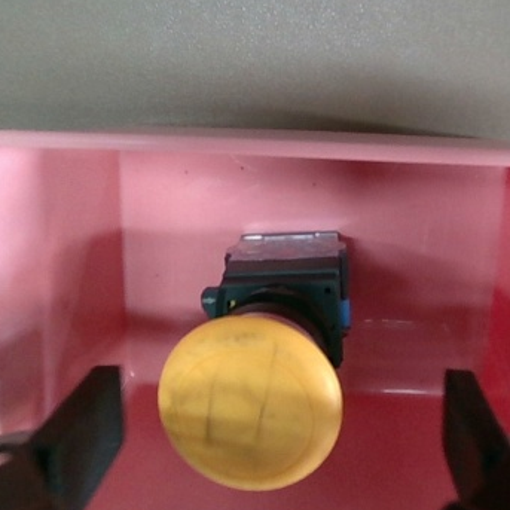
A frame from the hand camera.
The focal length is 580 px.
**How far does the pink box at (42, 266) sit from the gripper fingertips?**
Roughly 7.4cm.

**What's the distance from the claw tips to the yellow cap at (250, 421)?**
My estimate: 5.1cm.

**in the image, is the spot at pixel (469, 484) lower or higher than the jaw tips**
The spot at pixel (469, 484) is lower in the image.

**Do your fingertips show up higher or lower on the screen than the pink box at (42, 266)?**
The fingertips are lower in the image.

